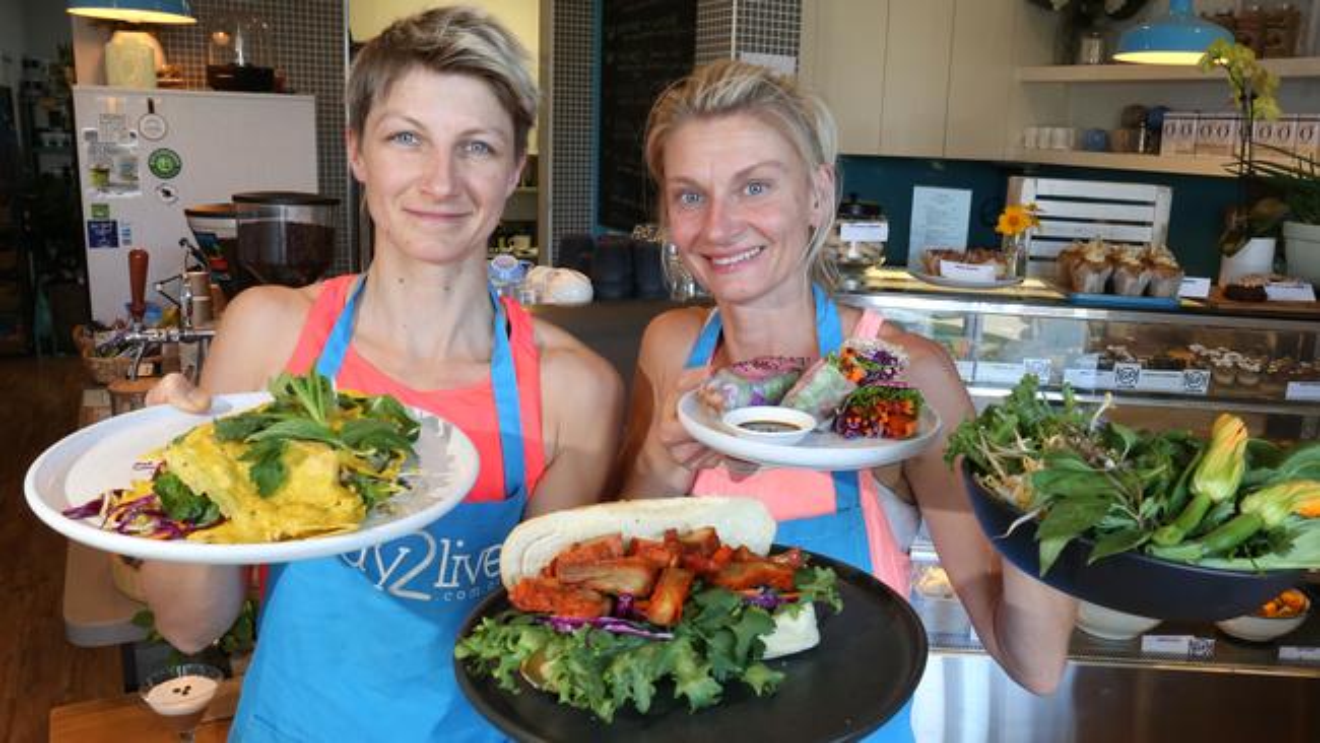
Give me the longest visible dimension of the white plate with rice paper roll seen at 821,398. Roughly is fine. About 0.2 meters
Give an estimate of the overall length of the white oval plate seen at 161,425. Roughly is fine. About 0.3 meters
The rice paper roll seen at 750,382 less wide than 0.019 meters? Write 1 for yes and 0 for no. 0
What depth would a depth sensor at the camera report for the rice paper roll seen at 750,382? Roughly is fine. About 1.3 meters
